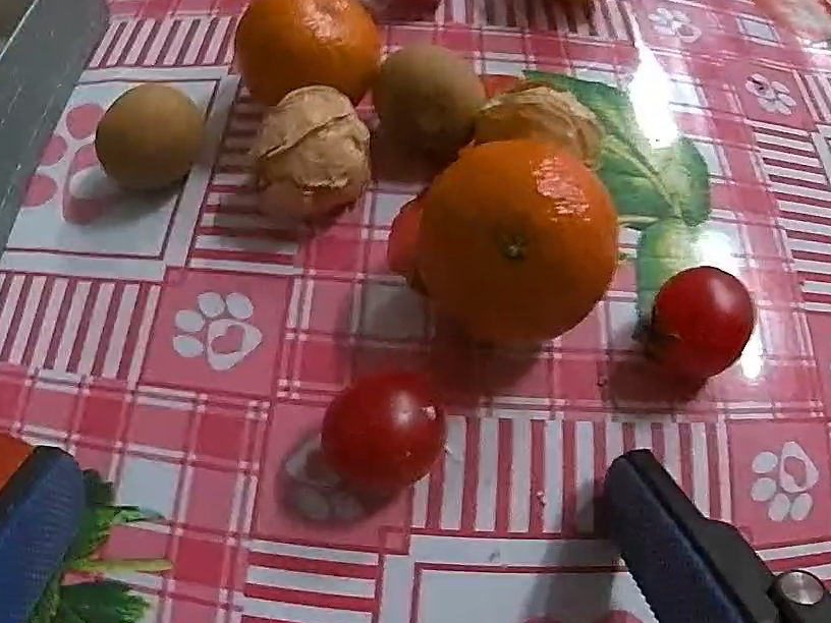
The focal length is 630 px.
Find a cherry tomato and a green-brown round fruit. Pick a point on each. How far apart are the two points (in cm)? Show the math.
Cherry tomato: at (387, 422), depth: about 10.4 cm
Green-brown round fruit: at (150, 133), depth: about 13.9 cm
Gap in the image plane: about 7.8 cm
Depth gap = 13.9 - 10.4 = 3.5 cm
Distance = sqrt(gap in the image plane^2 + depth gap^2) = sqrt(7.8^2 + 3.5^2) = 8.5 cm
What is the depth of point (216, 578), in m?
0.108
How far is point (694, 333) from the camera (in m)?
0.111
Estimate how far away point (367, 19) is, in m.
0.149
